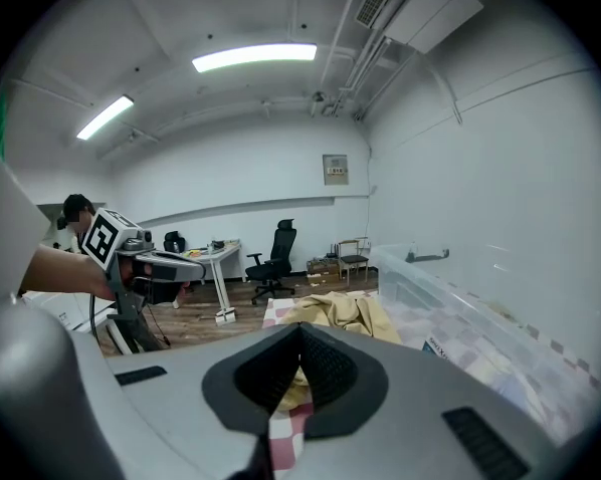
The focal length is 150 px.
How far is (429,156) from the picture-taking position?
4.308 ft

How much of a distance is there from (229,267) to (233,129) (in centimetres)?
256.3

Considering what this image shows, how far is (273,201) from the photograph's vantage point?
2624mm

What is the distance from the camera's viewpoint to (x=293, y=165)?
8.138 ft

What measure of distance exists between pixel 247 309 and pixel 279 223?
4.431 ft

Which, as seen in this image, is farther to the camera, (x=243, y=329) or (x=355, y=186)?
(x=355, y=186)

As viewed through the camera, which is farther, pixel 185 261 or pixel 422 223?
pixel 422 223

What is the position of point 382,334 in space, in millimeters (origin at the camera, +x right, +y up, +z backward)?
(190, -217, -287)

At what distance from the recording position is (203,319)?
1593mm

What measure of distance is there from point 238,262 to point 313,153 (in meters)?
2.41

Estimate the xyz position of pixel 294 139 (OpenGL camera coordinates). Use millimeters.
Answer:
(-98, 1766, -2402)

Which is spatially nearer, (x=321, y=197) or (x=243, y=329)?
(x=243, y=329)

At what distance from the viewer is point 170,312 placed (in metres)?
1.68

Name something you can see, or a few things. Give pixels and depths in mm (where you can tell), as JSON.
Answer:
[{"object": "basket", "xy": [464, 300]}, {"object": "garment", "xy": [337, 309], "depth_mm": 369}]

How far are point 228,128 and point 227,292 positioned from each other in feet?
9.52

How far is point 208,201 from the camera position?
8.048ft

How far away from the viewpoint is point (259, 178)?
2.47 meters

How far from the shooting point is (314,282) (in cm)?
250.2
